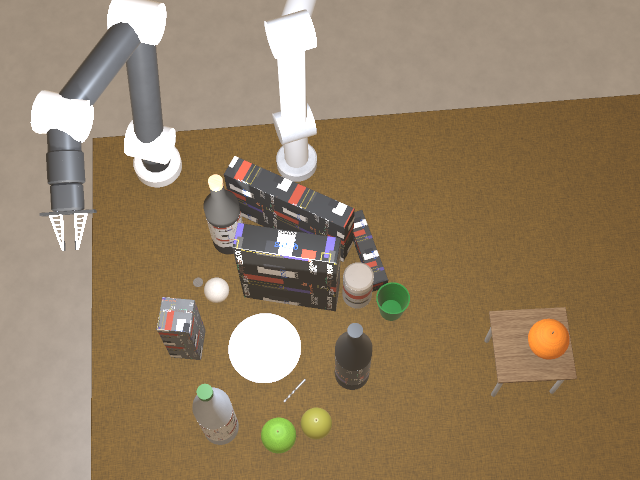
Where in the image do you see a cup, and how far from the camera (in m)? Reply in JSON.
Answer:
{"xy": [392, 300], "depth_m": 2.216}

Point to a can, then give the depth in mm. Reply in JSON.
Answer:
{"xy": [357, 285], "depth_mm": 2106}

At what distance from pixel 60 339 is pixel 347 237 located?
3.537ft

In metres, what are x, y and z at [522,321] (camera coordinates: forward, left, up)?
(2.032, -0.419, -0.169)

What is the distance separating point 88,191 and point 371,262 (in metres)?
1.17

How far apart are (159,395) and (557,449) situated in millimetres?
862

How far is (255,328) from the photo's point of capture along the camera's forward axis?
218.9cm

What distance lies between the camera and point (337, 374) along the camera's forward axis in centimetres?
209.2

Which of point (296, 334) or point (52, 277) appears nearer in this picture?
point (296, 334)

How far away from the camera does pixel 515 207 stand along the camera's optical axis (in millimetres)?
2310

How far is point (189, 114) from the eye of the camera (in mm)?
3113

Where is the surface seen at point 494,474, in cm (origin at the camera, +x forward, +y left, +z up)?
(206.5, -36.7, -49.3)

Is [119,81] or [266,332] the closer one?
[266,332]

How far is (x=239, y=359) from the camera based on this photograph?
2.16 m

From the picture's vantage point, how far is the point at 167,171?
91.20 inches

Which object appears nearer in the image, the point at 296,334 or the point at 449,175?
the point at 296,334

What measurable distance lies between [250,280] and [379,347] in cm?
32.5

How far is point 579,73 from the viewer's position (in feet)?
10.37

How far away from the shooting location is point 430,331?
219.1cm
